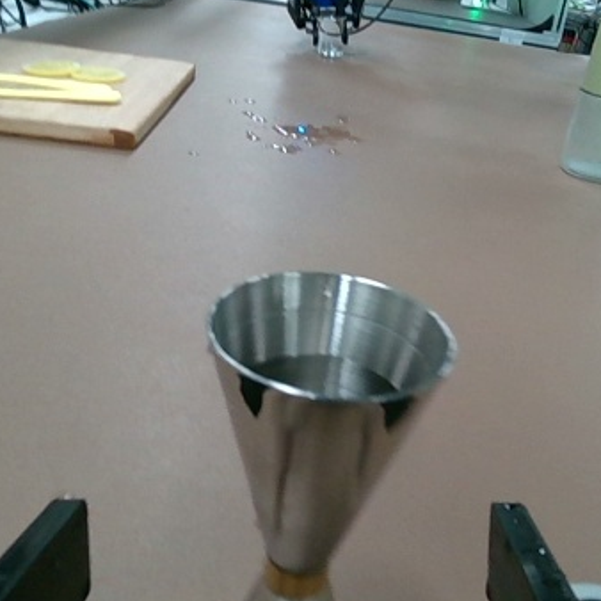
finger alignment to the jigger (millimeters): 10 to the right, then 40 up
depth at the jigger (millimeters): 152
